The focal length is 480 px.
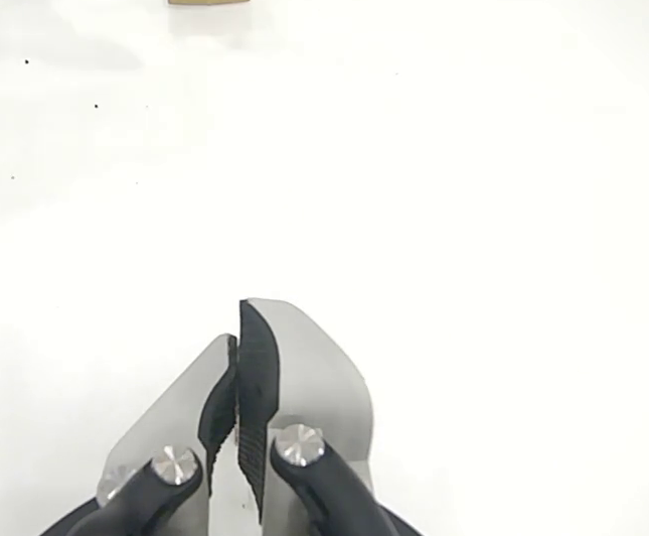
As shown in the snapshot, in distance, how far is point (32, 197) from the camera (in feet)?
0.630

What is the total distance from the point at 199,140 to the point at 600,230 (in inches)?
7.31

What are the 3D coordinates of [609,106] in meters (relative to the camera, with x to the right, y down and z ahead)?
(0.145, -0.082, 0.288)

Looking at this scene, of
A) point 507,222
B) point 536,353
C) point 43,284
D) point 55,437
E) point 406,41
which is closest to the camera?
point 55,437

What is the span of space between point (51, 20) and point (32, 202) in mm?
114

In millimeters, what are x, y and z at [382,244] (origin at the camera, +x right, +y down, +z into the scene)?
(25, -10, 217)

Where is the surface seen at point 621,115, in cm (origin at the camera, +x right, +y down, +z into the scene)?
(15.1, -7.7, 28.7)

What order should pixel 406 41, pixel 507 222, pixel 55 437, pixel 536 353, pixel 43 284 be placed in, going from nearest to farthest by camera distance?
pixel 55 437
pixel 43 284
pixel 536 353
pixel 507 222
pixel 406 41

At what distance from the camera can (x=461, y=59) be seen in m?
0.281

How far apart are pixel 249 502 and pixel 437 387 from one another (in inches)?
3.30

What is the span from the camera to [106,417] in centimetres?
15.6

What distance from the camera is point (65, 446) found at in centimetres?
14.8

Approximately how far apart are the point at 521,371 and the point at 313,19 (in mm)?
203

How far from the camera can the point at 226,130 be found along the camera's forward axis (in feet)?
0.750

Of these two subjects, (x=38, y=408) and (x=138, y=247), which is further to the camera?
(x=138, y=247)

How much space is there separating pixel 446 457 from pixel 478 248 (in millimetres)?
92

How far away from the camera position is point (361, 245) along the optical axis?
0.215m

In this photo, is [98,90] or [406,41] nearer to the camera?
[98,90]

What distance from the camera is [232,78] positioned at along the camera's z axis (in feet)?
0.800

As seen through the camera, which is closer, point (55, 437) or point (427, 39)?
point (55, 437)

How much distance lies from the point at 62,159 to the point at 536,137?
0.741 ft

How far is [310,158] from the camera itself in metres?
0.231

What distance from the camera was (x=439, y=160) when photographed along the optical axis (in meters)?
0.246
